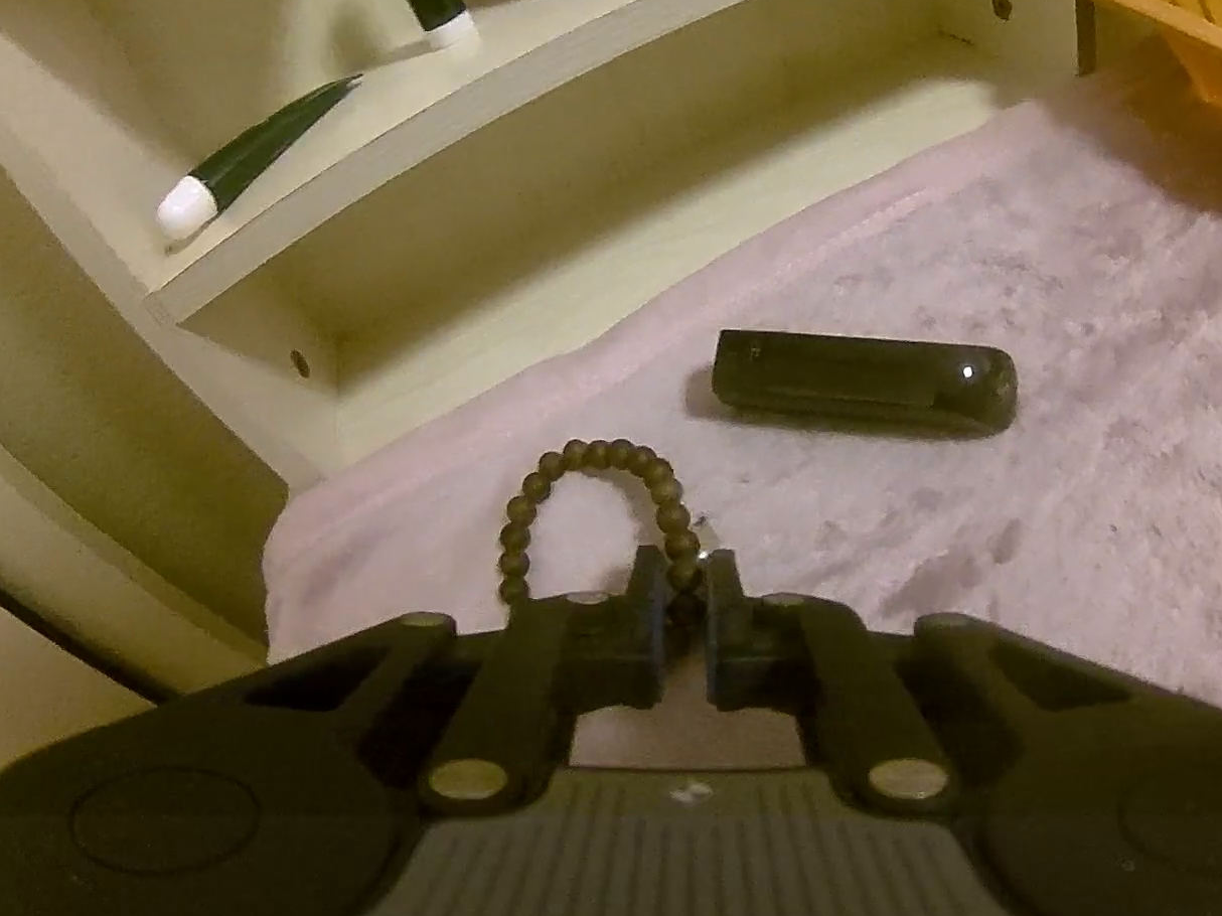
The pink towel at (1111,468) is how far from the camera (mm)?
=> 151 mm.
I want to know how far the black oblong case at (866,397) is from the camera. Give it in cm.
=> Estimated at 17.6 cm.
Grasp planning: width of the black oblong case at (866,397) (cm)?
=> Looks like 2.3 cm.
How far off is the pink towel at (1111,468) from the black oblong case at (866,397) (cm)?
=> The distance is about 6.2 cm.
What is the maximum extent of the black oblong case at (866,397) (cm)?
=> 7.6 cm.
